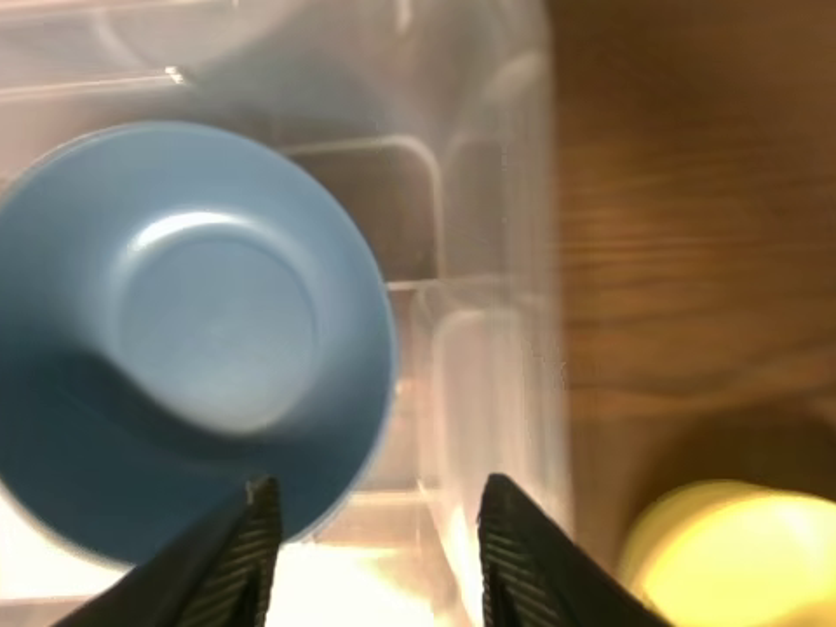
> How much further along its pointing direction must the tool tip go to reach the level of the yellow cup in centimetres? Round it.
13 centimeters
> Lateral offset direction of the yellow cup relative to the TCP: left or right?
right
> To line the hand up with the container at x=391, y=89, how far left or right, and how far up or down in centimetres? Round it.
right: 1 centimeter, up: 6 centimeters
